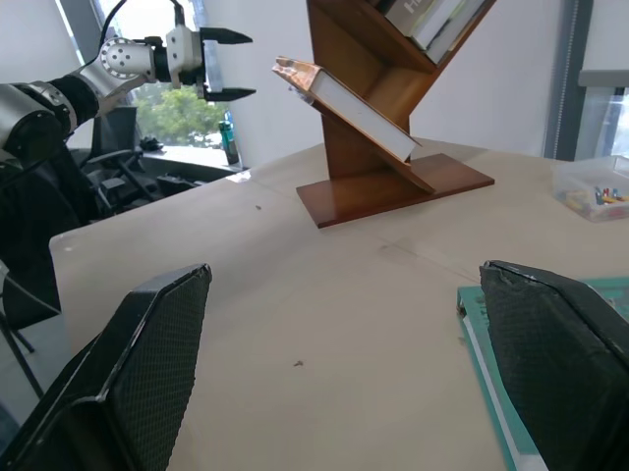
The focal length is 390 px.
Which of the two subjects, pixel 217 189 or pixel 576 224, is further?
pixel 217 189

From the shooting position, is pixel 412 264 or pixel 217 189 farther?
pixel 217 189

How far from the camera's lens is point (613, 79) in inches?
30.36

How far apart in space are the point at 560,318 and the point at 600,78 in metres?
0.946

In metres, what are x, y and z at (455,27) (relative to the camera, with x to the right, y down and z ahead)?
(0.186, -0.266, 0.485)

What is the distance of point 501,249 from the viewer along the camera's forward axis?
1.413ft

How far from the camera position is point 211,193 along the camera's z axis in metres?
0.767

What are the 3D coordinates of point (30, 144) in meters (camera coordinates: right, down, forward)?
(-0.292, -0.096, 0.397)

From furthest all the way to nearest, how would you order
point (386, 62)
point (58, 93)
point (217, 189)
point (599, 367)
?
point (217, 189)
point (386, 62)
point (58, 93)
point (599, 367)

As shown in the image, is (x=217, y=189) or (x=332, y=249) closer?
(x=332, y=249)

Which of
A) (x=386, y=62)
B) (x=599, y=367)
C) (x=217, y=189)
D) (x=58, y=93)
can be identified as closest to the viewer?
(x=599, y=367)

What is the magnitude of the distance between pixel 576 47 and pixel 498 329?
0.901m

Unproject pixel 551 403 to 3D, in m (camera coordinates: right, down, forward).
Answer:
(0.045, 0.031, 0.070)

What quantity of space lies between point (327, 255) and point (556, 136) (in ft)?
2.045

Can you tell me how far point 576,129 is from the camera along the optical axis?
0.779 m

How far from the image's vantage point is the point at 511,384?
0.274ft

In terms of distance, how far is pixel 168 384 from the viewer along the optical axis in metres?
0.073

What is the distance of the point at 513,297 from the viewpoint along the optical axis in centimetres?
8.4

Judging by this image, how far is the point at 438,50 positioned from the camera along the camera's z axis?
19.49 inches

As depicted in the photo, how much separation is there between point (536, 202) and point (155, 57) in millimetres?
533

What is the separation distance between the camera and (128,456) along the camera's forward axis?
6.1 centimetres

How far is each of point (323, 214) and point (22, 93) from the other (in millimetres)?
384

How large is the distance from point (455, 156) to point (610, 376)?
736 mm
